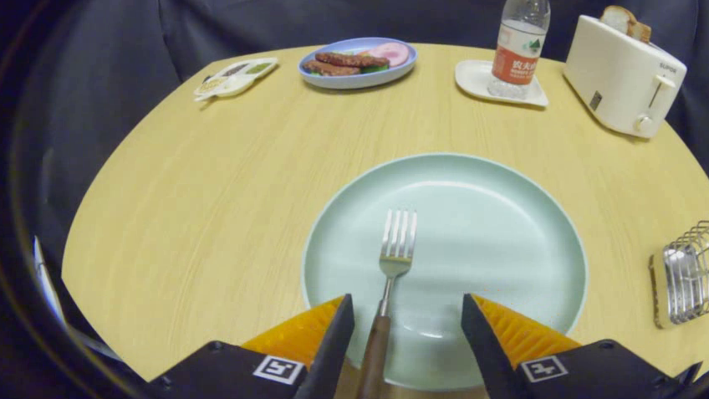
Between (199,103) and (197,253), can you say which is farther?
(199,103)

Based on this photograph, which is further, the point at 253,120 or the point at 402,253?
the point at 253,120

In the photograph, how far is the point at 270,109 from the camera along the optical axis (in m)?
0.375

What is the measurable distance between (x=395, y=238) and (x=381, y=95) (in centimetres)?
25.3

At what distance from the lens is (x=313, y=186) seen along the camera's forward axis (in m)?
0.261

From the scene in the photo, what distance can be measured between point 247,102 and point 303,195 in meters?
0.275

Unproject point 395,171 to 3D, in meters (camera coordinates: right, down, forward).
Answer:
(0.035, -0.027, 0.225)

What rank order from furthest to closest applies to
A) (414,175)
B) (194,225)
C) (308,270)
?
(194,225) → (414,175) → (308,270)

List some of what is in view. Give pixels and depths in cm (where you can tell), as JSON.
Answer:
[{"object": "pale green plate", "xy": [487, 227], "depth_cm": 19.7}, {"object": "white coaster", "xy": [474, 79], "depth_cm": 35.9}, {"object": "tabletop", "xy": [203, 211], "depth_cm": 26.6}, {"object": "water bottle", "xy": [521, 35]}, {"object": "small tray", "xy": [234, 78], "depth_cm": 45.8}, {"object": "toaster", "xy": [621, 75], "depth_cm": 17.3}]

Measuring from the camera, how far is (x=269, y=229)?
0.237m

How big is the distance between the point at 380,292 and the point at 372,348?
57 mm

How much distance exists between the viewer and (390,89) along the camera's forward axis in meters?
0.365

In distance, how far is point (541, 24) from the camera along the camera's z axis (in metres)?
0.194

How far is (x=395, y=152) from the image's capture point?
0.275 meters

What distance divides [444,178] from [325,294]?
0.148 m

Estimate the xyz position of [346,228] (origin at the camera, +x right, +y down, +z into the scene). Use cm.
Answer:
(-0.7, 2.6, 20.9)

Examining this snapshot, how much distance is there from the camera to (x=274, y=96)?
0.405 m

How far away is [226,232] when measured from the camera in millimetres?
242
